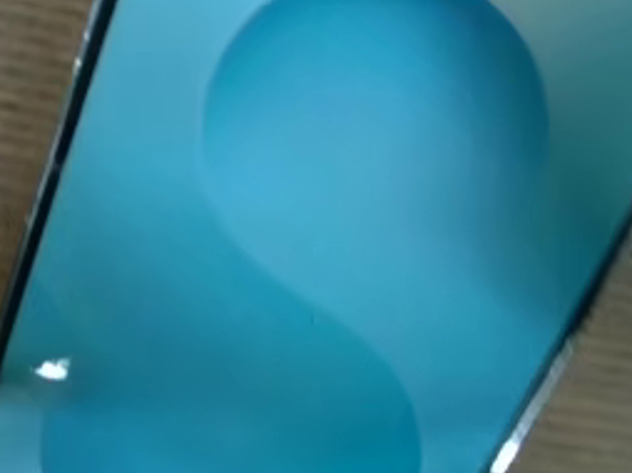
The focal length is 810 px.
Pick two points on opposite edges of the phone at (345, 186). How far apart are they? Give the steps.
Actual size ≈ 6.9 cm
Endpoints: (70, 99), (606, 270)
Size in the image = √((606 - 70)² + (270 - 99)²) = 563 px
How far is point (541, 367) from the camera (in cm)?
10.6
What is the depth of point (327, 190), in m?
0.096
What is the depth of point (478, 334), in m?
0.103
